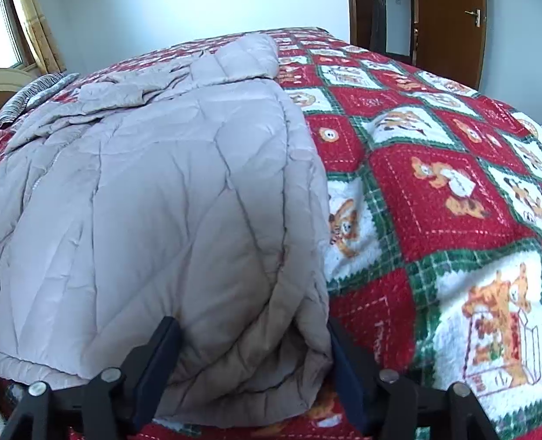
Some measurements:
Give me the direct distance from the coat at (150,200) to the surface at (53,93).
172.1 cm
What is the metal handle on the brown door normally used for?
It is used to open and close the door.
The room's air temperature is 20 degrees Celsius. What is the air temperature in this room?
The air temperature in the room is 20 degrees Celsius.
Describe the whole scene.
A light grey quilted garment is spread over a red, green and white patterned cover with cartoon animals on it. Two black gripper fingers reach in from the bottom of the view. In the background are a pale wall, a brown door and part of a curtain by a window.
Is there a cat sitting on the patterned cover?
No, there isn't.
